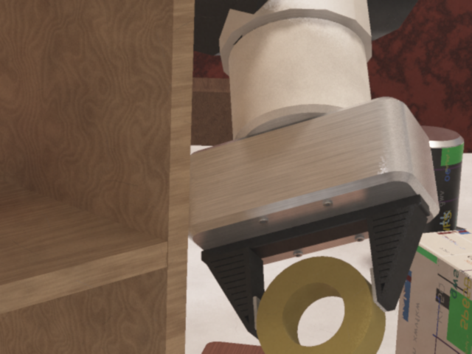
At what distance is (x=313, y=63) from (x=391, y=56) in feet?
10.75

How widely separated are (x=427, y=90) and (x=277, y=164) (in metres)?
3.39

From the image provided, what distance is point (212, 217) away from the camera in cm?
64.5

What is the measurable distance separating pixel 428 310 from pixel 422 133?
158mm

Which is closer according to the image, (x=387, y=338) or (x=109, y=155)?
(x=109, y=155)

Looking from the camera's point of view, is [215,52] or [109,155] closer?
[109,155]

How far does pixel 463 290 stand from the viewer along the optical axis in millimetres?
735

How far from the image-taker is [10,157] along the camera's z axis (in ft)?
2.14

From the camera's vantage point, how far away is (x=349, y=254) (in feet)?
3.93

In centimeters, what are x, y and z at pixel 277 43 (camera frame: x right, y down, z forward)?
(2.1, -6.8, 66.5)

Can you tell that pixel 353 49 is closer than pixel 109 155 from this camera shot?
No

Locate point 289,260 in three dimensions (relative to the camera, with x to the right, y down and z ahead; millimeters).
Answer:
(48, 75, 1175)

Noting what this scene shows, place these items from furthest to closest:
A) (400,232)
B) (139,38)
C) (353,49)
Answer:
(353,49)
(400,232)
(139,38)

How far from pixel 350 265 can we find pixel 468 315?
0.452ft

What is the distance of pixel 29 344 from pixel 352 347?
172 millimetres

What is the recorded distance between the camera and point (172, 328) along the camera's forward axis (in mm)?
590

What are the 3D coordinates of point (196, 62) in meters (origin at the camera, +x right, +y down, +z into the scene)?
(-0.110, -0.320, 3.639)

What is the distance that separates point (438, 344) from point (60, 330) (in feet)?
0.78

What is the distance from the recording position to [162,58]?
558 millimetres

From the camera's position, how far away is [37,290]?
530 millimetres

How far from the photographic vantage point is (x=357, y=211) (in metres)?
0.64

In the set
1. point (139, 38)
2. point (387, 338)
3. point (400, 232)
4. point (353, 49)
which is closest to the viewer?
point (139, 38)

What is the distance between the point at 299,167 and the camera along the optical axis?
635 mm
